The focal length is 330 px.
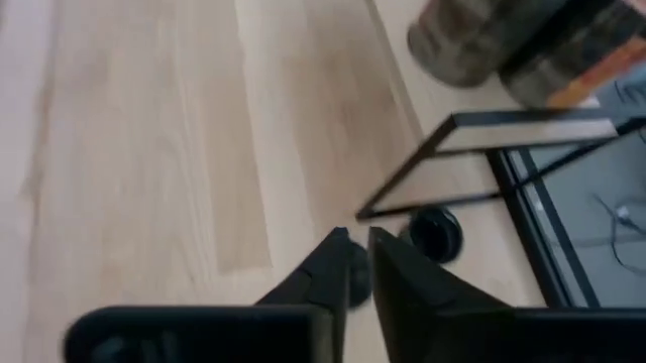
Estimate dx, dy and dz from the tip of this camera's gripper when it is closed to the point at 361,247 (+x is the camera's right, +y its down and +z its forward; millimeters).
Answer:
(27, 46, 224)

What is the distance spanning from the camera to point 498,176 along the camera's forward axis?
1.375 feet

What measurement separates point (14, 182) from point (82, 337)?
343mm

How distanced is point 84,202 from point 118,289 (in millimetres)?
86

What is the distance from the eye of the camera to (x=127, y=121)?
325 millimetres

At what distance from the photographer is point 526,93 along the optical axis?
0.255 meters

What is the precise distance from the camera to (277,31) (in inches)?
16.65

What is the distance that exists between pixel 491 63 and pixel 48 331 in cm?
38.4

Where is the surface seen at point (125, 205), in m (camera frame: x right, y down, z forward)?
(-0.181, 0.019, 0.294)

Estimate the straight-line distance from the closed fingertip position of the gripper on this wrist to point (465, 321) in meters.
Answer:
0.064

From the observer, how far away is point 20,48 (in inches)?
12.78

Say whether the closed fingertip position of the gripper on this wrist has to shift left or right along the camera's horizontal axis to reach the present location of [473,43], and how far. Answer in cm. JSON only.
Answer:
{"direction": "right", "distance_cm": 8.9}

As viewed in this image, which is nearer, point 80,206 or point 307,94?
point 80,206

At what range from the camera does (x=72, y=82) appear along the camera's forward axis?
1.068 feet

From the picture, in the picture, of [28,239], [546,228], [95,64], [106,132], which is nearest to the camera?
[28,239]

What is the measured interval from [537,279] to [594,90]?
0.777 feet

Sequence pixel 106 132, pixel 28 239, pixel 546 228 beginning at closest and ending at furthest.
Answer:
pixel 28 239 < pixel 106 132 < pixel 546 228

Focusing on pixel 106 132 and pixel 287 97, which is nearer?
pixel 106 132

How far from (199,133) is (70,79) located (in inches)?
5.44

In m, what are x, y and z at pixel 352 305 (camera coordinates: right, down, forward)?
(0.026, 0.114, 0.307)

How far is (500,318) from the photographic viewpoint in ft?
0.125

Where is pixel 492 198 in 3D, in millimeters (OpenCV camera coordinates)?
(211, 18, 408)

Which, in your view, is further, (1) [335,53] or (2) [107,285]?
(1) [335,53]

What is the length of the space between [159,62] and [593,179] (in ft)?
6.960

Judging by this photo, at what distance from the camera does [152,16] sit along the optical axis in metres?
0.382

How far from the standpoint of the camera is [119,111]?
327 millimetres

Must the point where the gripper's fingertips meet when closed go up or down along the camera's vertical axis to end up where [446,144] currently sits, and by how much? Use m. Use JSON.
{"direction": "up", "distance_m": 0.046}
